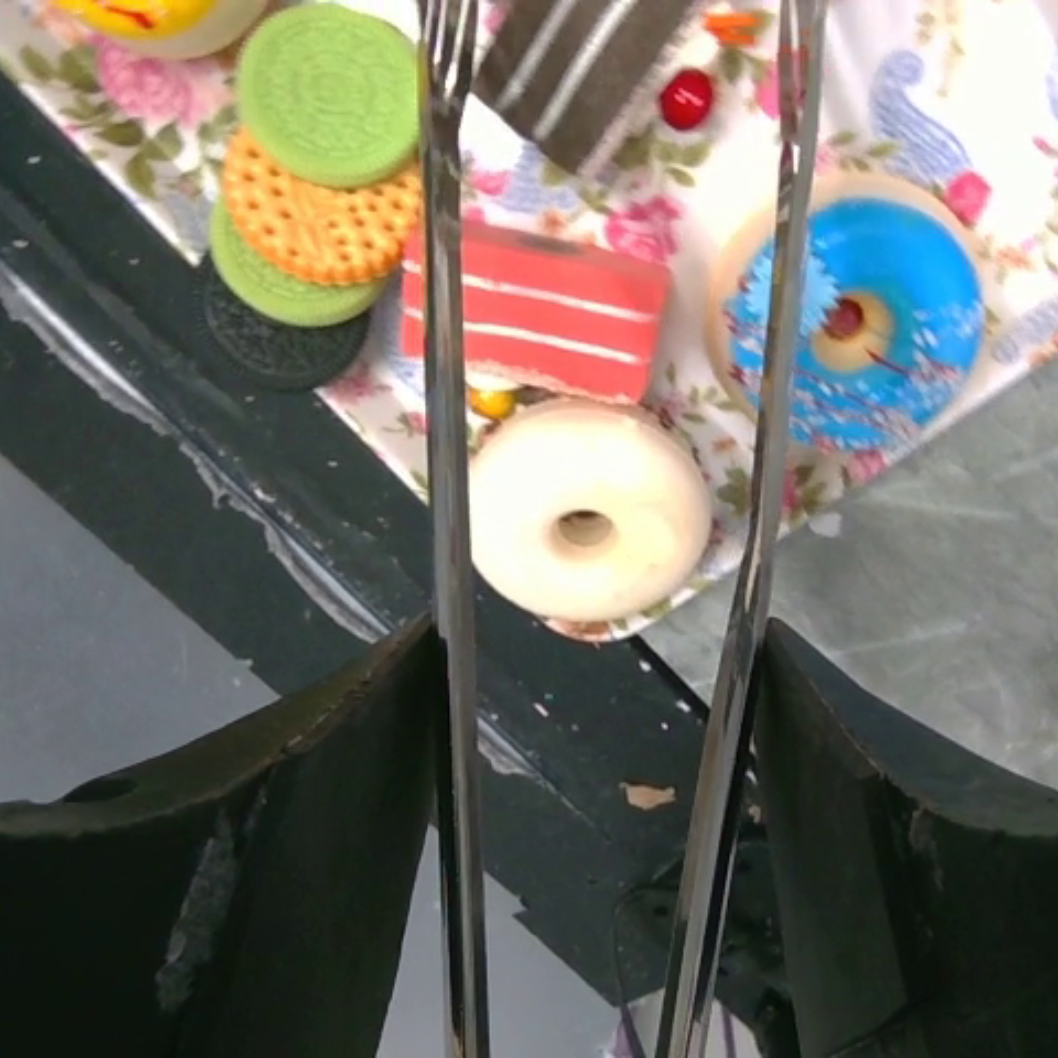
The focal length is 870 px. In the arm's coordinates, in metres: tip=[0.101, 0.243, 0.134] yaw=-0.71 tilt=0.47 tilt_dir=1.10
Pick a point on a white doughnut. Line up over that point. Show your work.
White doughnut: at (587, 512)
Where the gripper would land: (652, 463)
Gap right in the image ≈ -0.020 m
Gap up in the image ≈ -0.021 m
Image right, in the arm's axes = (cos(yaw), sin(yaw)) = (cos(-0.71), sin(-0.71)) = (0.758, -0.652)
Image up, in the arm's axes = (-sin(yaw), cos(yaw)) = (0.652, 0.758)
Move = gap right × image right + gap up × image up = -0.020 × (0.758, -0.652) + (-0.021) × (0.652, 0.758) = (-0.029, -0.003) m
Goal = tip + move = (0.101, 0.243) + (-0.029, -0.003) = (0.072, 0.240) m
Distance to move = √((-0.029)² + (-0.003)²) = 0.029 m
Lined up before moving (within 0.02 m)? 0.029 ≥ 0.02, so no
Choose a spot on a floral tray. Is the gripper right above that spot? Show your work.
Floral tray: at (1054, 201)
Where the gripper would land: (652, 463)
Gap right in the image ≈ 0.100 m
Gap up in the image ≈ 0.062 m
Image right, in the arm's axes = (cos(yaw), sin(yaw)) = (cos(-0.71), sin(-0.71)) = (0.758, -0.652)
Image up, in the arm's axes = (-sin(yaw), cos(yaw)) = (0.652, 0.758)
Move = gap right × image right + gap up × image up = 0.100 × (0.758, -0.652) + 0.062 × (0.652, 0.758) = (0.116, -0.018) m
Goal = tip + move = (0.101, 0.243) + (0.116, -0.018) = (0.217, 0.225) m
Distance to move = √(0.116² + (-0.018)²) = 0.117 m
Lined up (within 0.02 m)? 0.117 ≥ 0.02, so no
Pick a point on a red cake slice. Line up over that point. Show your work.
Red cake slice: at (532, 314)
Where the gripper would land: (652, 463)
Gap right in the image ≈ -0.031 m
Gap up in the image ≈ 0.037 m
Image right, in the arm's axes = (cos(yaw), sin(yaw)) = (cos(-0.71), sin(-0.71)) = (0.758, -0.652)
Image up, in the arm's axes = (-sin(yaw), cos(yaw)) = (0.652, 0.758)
Move = gap right × image right + gap up × image up = -0.031 × (0.758, -0.652) + 0.037 × (0.652, 0.758) = (0.001, 0.048) m
Goal = tip + move = (0.101, 0.243) + (0.001, 0.048) = (0.102, 0.291) m
Distance to move = √(0.001² + 0.048²) = 0.048 m
Lined up before moving (within 0.02 m)? 0.048 ≥ 0.02, so no
